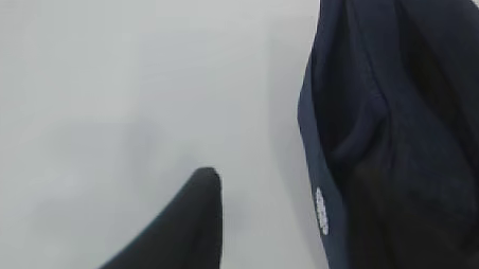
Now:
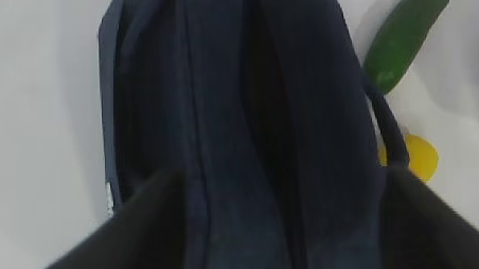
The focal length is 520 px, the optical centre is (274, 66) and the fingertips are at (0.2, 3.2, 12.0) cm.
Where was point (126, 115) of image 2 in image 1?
[324, 113]
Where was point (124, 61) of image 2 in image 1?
[318, 82]
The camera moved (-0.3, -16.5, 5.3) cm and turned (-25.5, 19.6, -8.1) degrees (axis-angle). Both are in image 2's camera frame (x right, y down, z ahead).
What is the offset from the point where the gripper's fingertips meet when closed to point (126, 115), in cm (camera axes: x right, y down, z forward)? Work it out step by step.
Same point in image 1: (324, 113)
Lens distortion: small
Without the rotation = (324, 113) rotated by (25.5, -19.6, 8.1) degrees = (148, -137)
Disparity in y = -137 − 115 = -252 px
Pixels from centre = -137 − 66 = -203 px
Depth = (focal length × move down − pixels from centre × move ahead) / disparity = (520 × (-16.5) − (-203) × 5.3) / (-252) = (-8580 − (-1075.9)) / (-252) = -7504.1 / (-252) = 29.8 cm
Right of the camera = (x − centre x) × depth / focal length = (126 − 274) × 29.8 / 520 = -8.5 cm
Down from the camera = (y − centre y) × depth / focal length = (115 − 66) × 29.8 / 520 = 2.8 cm
Offset = (right, down, depth) − fingertips = (-8.5, 2.8, 29.8) − (0.2, 3.2, 12.0) = (-8.7, -0.4, 17.8) cm
Between the fingers? no
